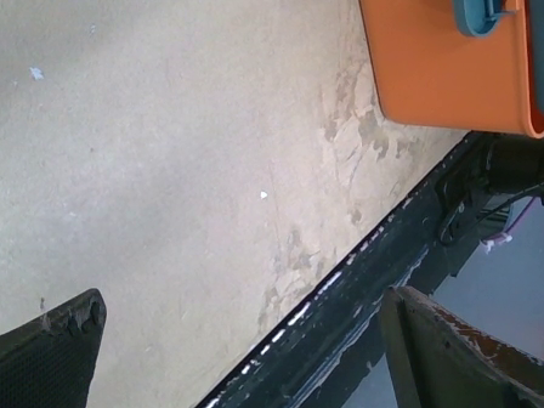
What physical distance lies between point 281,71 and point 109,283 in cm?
17.8

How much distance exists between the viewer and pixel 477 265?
0.590m

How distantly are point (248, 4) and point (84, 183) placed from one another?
0.153m

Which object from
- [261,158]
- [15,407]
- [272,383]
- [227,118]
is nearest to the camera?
[15,407]

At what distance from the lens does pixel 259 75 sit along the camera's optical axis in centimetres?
34.6

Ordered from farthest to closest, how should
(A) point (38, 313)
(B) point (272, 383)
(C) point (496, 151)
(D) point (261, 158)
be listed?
(C) point (496, 151)
(B) point (272, 383)
(D) point (261, 158)
(A) point (38, 313)

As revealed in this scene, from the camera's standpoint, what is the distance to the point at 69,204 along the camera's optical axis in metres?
0.273

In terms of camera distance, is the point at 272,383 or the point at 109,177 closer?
the point at 109,177

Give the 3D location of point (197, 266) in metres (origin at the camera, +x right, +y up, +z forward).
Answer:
(-0.048, -0.040, 0.334)

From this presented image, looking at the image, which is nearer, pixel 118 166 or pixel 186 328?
pixel 118 166

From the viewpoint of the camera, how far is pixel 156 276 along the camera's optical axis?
315mm

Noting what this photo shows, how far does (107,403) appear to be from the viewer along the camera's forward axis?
305 millimetres

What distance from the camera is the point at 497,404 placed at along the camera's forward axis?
0.272 feet

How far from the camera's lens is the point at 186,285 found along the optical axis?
331 mm

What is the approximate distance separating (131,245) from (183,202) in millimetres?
42

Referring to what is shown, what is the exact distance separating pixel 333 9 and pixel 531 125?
161 millimetres

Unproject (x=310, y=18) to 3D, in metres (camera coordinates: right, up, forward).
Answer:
(0.027, 0.130, 0.369)

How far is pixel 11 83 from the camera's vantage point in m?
0.245

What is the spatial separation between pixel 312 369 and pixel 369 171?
0.171 meters

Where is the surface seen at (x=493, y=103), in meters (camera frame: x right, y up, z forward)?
(0.151, 0.068, 0.353)

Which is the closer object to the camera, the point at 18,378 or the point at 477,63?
the point at 18,378

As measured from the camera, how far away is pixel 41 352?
107 mm

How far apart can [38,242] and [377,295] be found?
0.989 feet
